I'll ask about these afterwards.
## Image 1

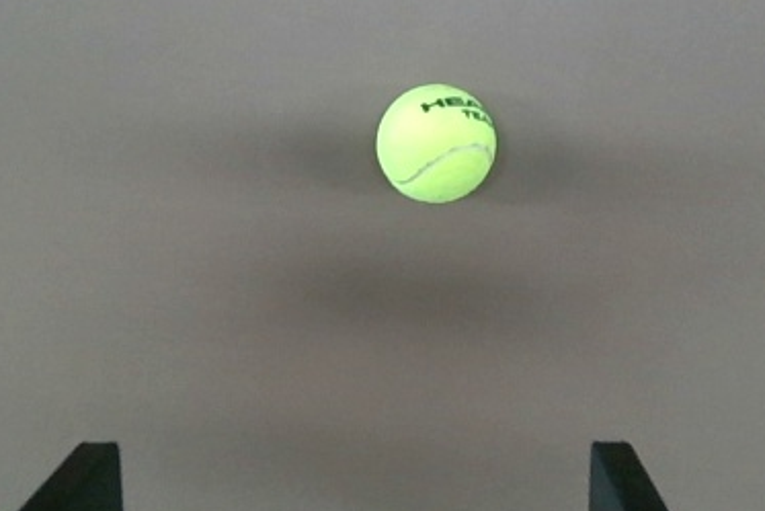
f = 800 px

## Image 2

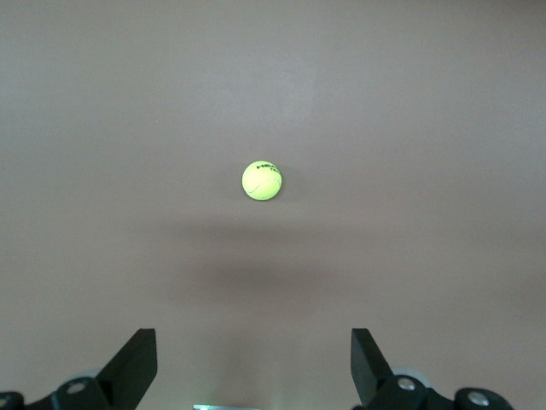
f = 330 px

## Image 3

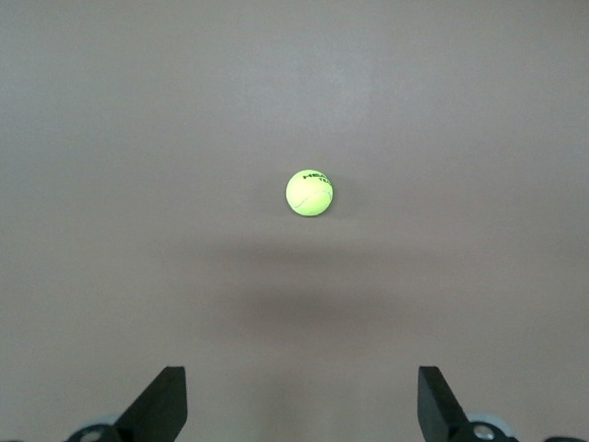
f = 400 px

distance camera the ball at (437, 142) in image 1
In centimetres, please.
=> The camera sees the ball at (437, 142) in image 1 at a depth of 41.8 cm.
